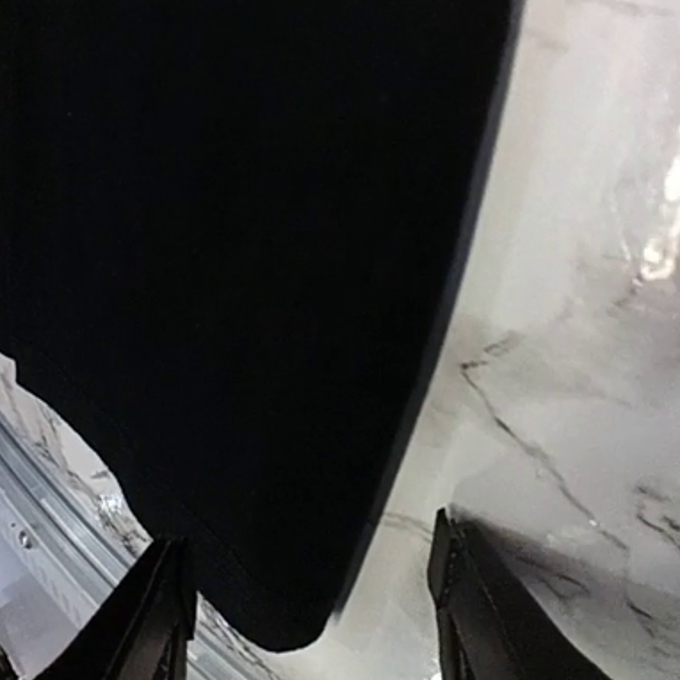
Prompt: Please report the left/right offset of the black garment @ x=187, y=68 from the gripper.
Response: Maybe 21 mm left.

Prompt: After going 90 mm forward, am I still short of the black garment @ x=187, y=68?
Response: No

